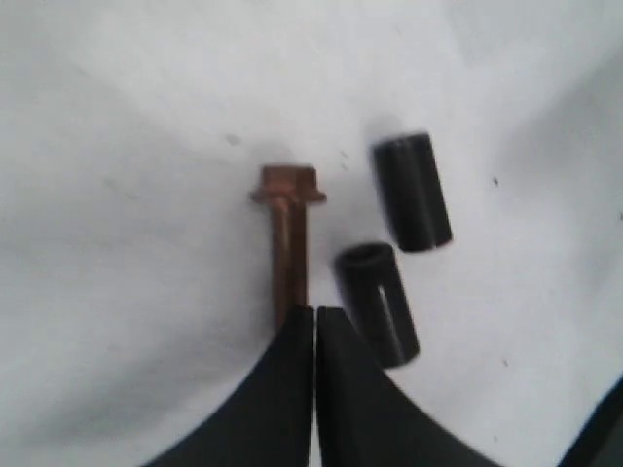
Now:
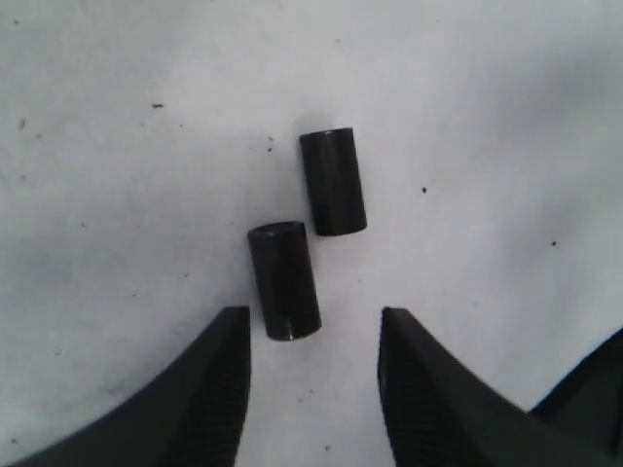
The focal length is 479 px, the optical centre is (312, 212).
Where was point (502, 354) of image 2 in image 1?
[566, 297]
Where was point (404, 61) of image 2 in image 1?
out of view
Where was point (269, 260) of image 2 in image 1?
moved
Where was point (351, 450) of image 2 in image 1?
hidden
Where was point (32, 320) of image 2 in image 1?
[55, 378]
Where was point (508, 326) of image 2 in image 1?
[570, 266]
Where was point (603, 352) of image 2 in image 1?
out of view
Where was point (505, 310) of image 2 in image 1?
[565, 251]
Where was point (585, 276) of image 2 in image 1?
out of view
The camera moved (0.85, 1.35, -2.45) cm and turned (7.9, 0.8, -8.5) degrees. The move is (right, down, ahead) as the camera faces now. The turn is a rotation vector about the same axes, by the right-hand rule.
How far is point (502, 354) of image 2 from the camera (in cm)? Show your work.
In image 1: (566, 297)
Lens distortion: small
Corrected for the turn = (566, 297) rotated by (-7.9, -0.8, 8.5) degrees = (547, 404)
Parallax in y = 404 - 354 = 50 px
Pixels from centre = 404 - 212 = 192 px
Depth = (focal length × move down - pixels from centre × move ahead) / parallax = (479 × 1.35 - 192 × (-2.45)) / 50 = (646.65 - (-470.4)) / 50 = 1117.05 / 50 = 22.3 cm
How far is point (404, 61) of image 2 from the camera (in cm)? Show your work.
In image 1: out of view, so can't triangulate
Estimated depth ≈ 18.7 cm
